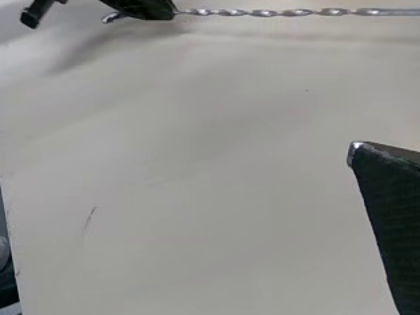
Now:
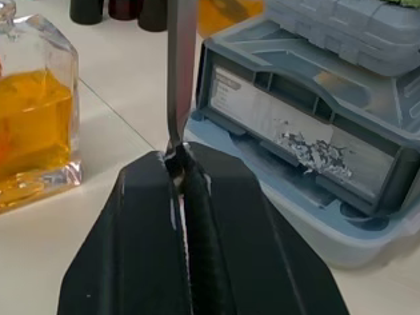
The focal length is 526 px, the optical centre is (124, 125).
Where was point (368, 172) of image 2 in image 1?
out of view
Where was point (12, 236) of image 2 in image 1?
out of view
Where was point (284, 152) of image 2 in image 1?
out of view
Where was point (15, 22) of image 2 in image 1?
out of view
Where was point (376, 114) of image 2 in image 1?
out of view
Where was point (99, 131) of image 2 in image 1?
out of view
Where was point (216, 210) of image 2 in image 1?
on the gripper
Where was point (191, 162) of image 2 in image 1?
on the gripper
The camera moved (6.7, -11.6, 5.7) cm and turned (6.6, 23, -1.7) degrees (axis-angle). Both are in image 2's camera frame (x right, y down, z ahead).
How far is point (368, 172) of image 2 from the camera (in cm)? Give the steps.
Match in image 1: out of view, so can't triangulate
Depth ≈ 32.0 cm
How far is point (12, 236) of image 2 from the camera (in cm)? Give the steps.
Match in image 1: out of view, so can't triangulate
Depth ≈ 34.4 cm
